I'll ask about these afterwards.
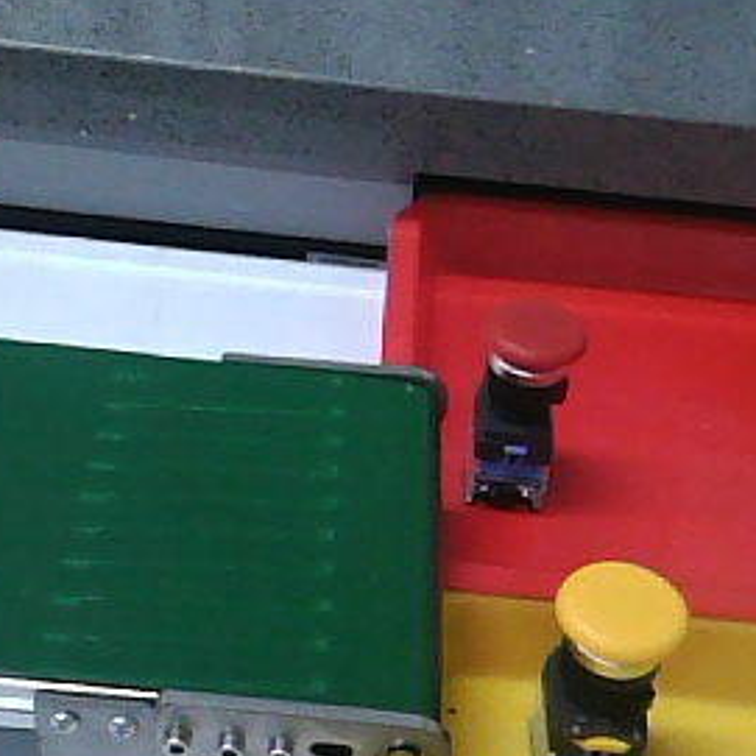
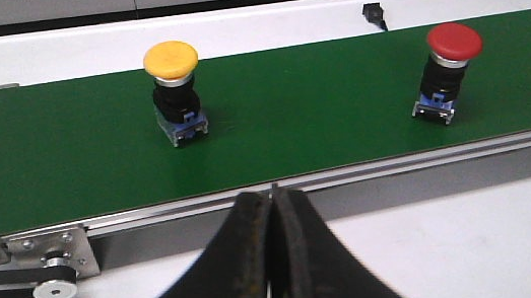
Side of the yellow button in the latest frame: left.
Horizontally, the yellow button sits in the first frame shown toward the right.
